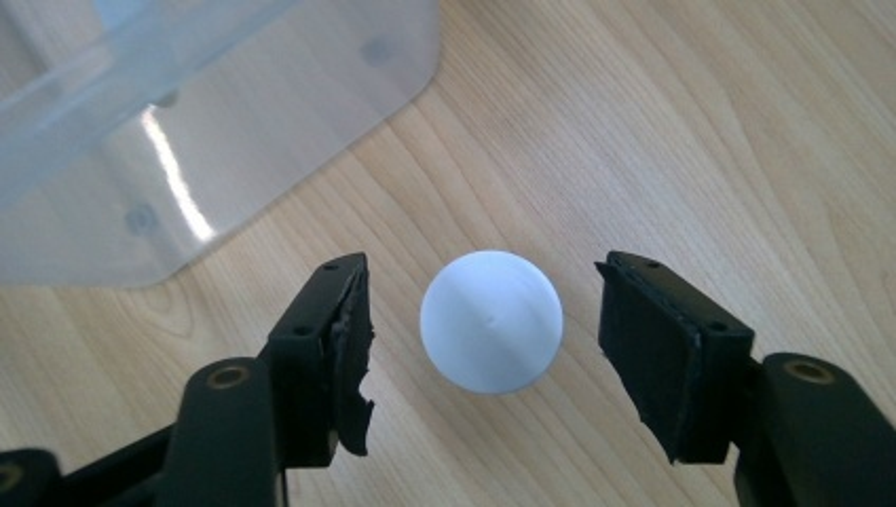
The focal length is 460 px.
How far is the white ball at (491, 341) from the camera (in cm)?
12.7
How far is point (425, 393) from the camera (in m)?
0.18
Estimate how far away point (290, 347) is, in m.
0.07
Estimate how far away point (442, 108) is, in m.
0.19
